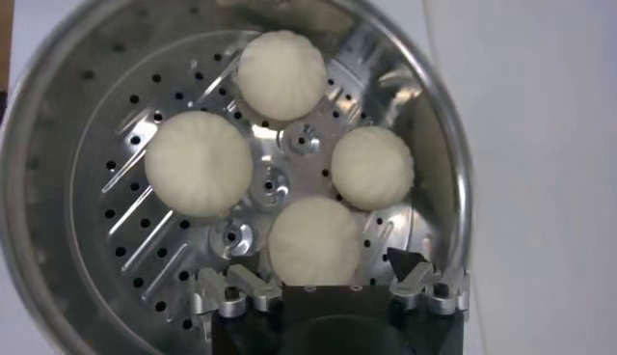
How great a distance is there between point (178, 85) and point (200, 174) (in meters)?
0.100

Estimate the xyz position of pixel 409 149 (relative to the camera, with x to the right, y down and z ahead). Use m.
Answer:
(0.089, -0.031, 0.288)

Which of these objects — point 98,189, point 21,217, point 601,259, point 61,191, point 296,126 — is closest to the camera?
point 21,217

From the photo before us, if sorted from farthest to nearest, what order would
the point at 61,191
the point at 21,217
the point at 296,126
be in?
the point at 296,126, the point at 61,191, the point at 21,217

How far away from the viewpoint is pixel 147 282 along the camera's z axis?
0.224m

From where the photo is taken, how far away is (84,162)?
22.3 cm

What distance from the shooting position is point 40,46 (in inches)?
6.70

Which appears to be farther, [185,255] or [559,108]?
[559,108]

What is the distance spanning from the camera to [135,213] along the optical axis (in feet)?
0.759

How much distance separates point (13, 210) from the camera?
0.510 ft

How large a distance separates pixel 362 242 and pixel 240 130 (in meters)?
0.144

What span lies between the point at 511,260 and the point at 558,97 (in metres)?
0.231

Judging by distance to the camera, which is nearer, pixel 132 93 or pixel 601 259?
pixel 132 93

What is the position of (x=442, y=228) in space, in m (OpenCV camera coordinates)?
(0.108, 0.037, 0.259)

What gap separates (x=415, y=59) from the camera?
0.261 meters

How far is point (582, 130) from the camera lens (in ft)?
1.381

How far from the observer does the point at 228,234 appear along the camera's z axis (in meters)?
0.252

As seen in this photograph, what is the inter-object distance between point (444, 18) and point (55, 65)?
22.62 inches

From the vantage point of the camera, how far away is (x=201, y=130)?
0.213m

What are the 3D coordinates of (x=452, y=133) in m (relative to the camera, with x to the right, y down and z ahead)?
(0.113, -0.040, 0.254)

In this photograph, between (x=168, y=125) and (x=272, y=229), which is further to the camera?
(x=272, y=229)

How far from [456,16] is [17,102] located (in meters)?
0.586

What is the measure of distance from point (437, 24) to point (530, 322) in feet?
1.628
